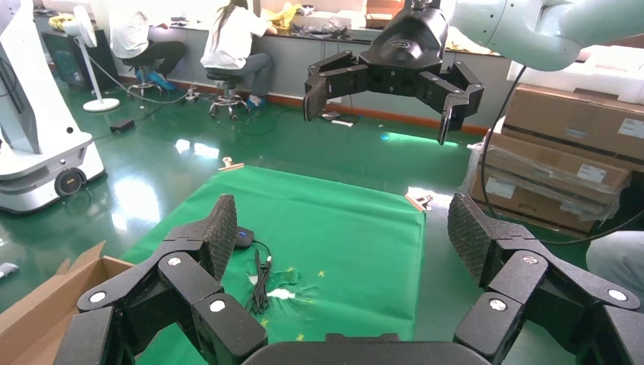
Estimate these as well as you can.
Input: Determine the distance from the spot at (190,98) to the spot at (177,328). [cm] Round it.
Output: 369 centimetres
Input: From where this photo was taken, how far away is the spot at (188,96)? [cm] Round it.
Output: 380 centimetres
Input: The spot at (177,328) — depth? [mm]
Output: 541 millimetres
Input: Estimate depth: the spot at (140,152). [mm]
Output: 2679 millimetres
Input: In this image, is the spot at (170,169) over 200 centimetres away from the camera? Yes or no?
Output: yes
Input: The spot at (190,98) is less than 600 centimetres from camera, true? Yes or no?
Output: yes
